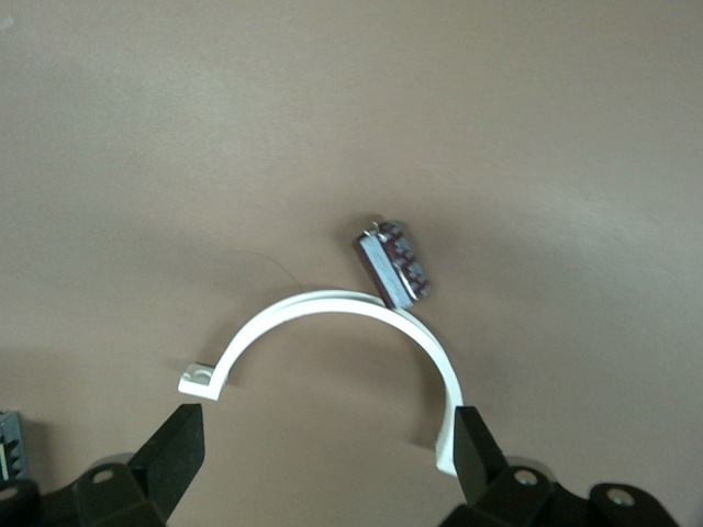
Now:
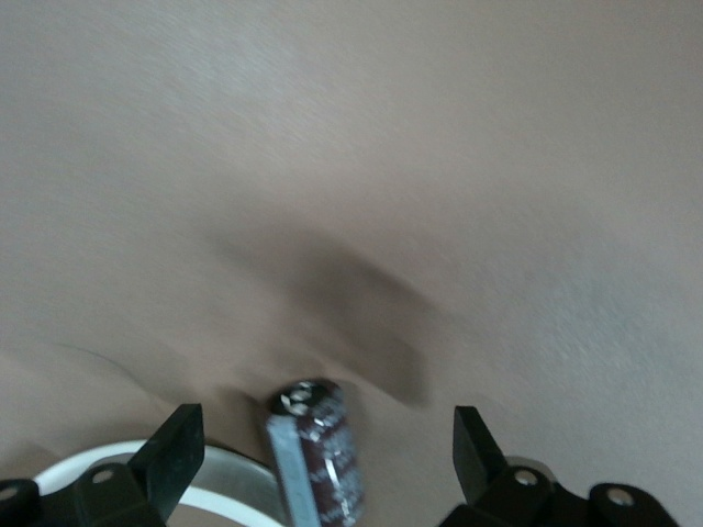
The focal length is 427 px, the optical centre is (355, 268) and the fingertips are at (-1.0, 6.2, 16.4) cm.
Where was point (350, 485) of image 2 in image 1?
[418, 271]
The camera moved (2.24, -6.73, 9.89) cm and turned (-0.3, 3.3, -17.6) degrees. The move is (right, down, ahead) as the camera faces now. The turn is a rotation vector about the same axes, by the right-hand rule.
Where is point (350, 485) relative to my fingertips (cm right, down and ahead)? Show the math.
In image 1: (418, 271)
Lens distortion: small
With the camera's turn undone = (418, 271) rotated by (0.3, -3.3, 17.6) degrees = (390, 284)
Parallax in y = 284 - 485 = -201 px
Pixels from centre = 284 - 268 = 16 px
Depth = (focal length × move down - pixels from centre × move ahead) / parallax = (427 × (-6.73) - 16 × 9.89) / (-201) = (-2873.71 - 158.24) / (-201) = -3031.95 / (-201) = 15.1 cm
Right of the camera = (x - centre x) × depth / focal length = (350 - 355) × 15.1 / 427 = -0.2 cm
Down from the camera = (y - centre y) × depth / focal length = (485 - 268) × 15.1 / 427 = 7.7 cm
Offset = (right, down, depth) - fingertips = (-0.2, 7.7, 15.1) - (-1.0, 6.2, 16.4) = (0.8, 1.5, -1.3) cm
Would the fingertips close on that exact spot? maybe
